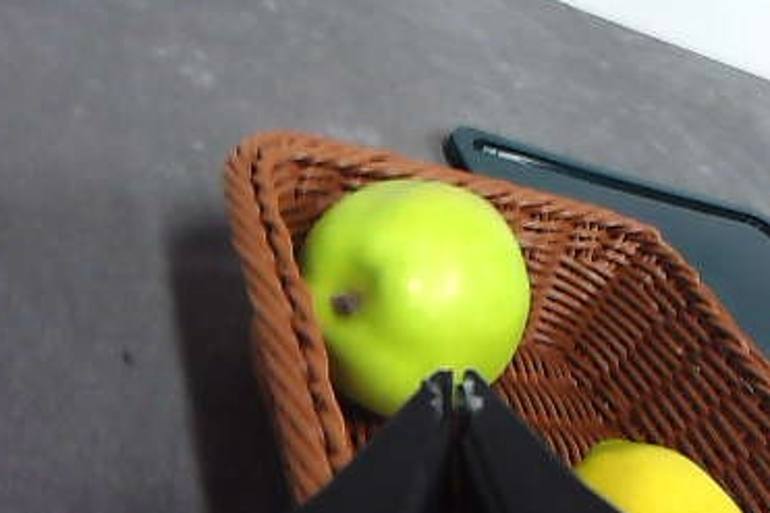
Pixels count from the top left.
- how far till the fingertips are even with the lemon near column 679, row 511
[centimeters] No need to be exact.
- 9cm
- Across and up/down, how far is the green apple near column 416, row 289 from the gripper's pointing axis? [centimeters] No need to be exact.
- 1cm to the left, then 4cm down
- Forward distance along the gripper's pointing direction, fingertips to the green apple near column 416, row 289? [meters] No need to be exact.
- 0.12m
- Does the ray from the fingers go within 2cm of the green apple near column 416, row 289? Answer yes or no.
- No
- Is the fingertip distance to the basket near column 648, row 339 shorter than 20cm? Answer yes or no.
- No
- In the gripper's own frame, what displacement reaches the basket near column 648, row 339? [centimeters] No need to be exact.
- 8cm to the right, then 11cm down, then 22cm forward
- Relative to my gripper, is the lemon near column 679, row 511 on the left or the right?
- Right
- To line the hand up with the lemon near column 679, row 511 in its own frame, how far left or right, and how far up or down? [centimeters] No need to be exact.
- 6cm to the right, then 9cm down
